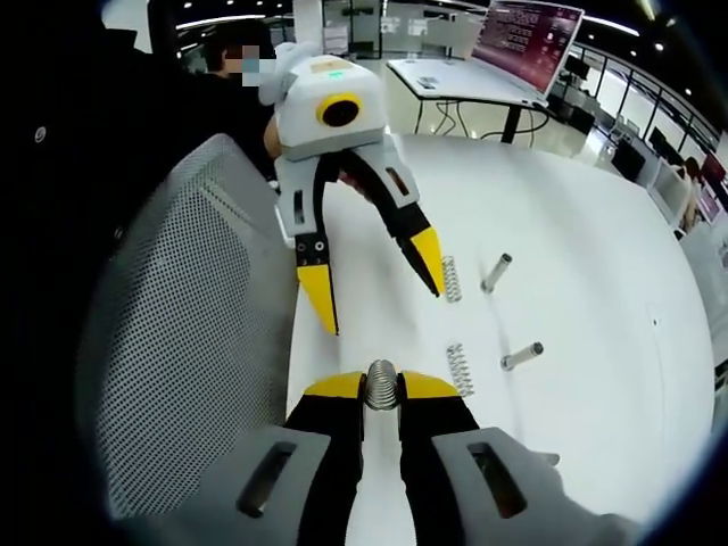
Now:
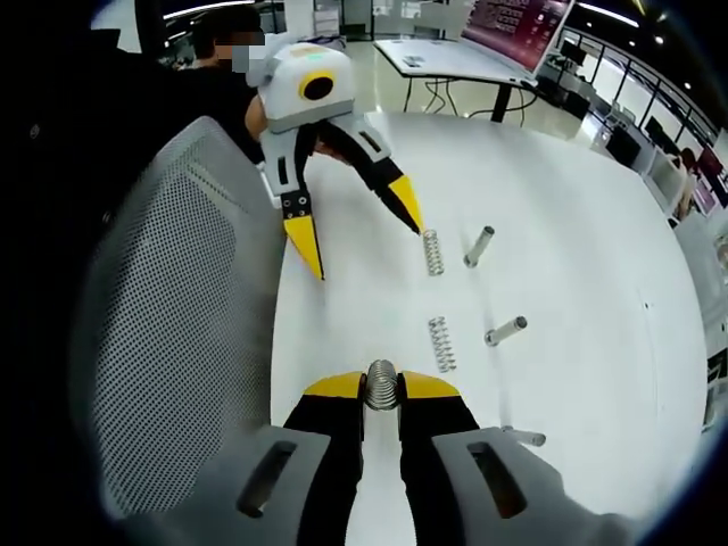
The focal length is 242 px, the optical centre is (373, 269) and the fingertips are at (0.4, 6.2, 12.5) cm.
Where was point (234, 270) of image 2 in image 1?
[250, 291]
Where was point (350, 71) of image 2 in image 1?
[380, 94]
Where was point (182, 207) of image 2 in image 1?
[197, 225]
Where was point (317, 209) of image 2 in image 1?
[335, 248]
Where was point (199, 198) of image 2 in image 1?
[215, 218]
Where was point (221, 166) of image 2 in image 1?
[237, 186]
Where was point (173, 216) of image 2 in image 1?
[188, 235]
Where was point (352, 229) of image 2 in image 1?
[370, 271]
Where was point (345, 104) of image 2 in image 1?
[372, 133]
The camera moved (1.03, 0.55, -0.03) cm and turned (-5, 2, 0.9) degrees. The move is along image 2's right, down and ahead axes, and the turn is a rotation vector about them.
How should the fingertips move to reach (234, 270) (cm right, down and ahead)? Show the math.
Same point in image 1: (250, 291)
Lens distortion: too large to triangulate
Estimated depth ≈ 22.8 cm
Right of the camera ≈ -14.8 cm
Down from the camera ≈ 0.0 cm
From the fingertips = (right, down, depth) − fingertips = (-14.8, 0.0, 22.8) − (0.4, 6.2, 12.5) = (-15.2, -6.2, 10.3) cm
Between the fingers? no
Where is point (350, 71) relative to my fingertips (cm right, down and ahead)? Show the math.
Same point in image 1: (380, 94)
Lens distortion: too large to triangulate
Estimated depth ≈ 13.1 cm
Right of the camera ≈ -1.6 cm
Down from the camera ≈ -14.4 cm
From the fingertips = (right, down, depth) − fingertips = (-1.6, -14.4, 13.1) − (0.4, 6.2, 12.5) = (-2.0, -20.6, 0.6) cm
Between the fingers? no
